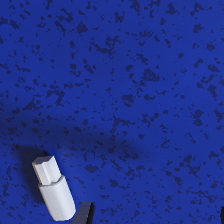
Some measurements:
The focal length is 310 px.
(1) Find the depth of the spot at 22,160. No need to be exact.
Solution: About 21 cm.
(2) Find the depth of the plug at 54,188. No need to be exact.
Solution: About 19 cm.
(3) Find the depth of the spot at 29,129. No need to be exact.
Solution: About 20 cm.
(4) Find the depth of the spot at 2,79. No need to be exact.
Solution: About 19 cm.
